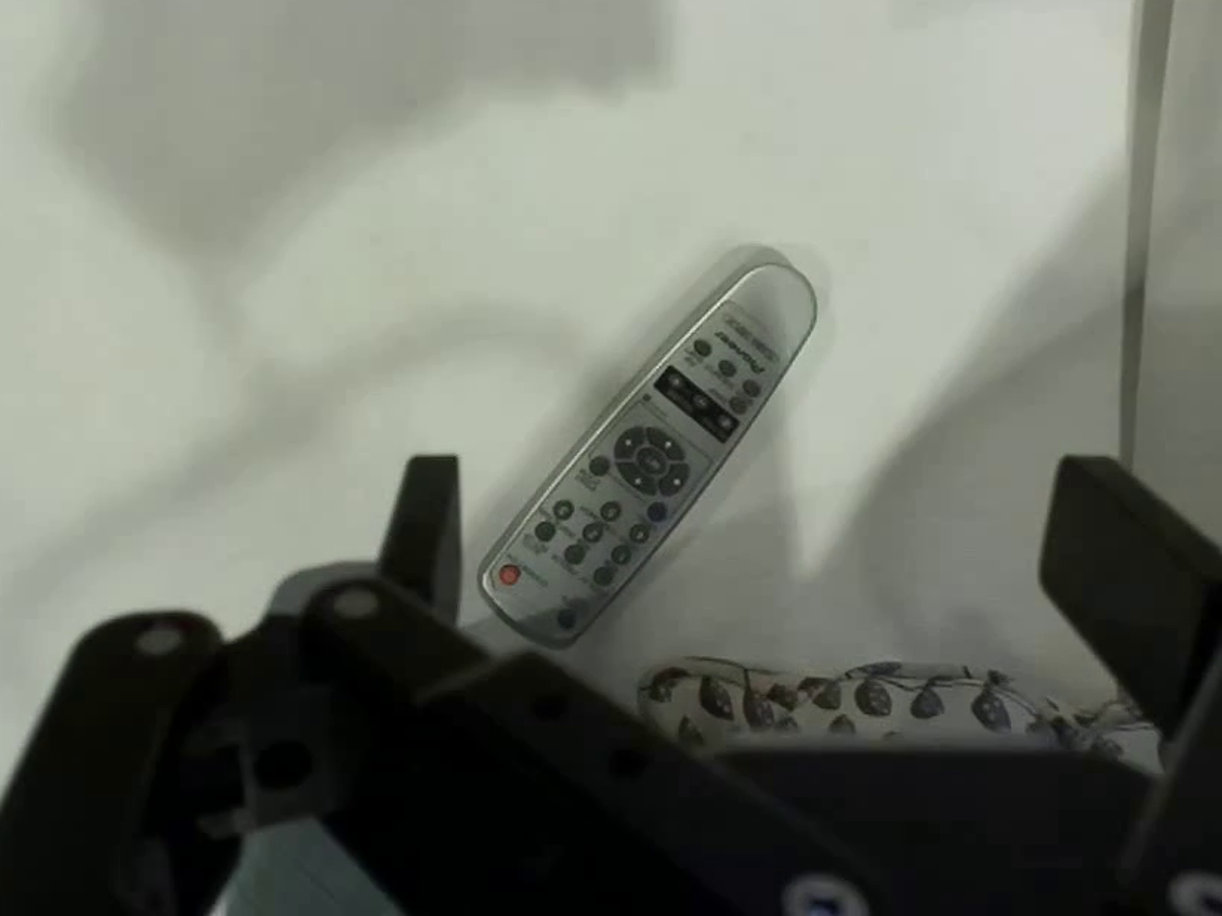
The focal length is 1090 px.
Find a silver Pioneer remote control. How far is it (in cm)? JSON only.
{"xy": [649, 456], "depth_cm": 39.5}
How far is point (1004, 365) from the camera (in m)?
0.431
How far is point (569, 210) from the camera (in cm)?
40.3
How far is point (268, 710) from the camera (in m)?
0.111
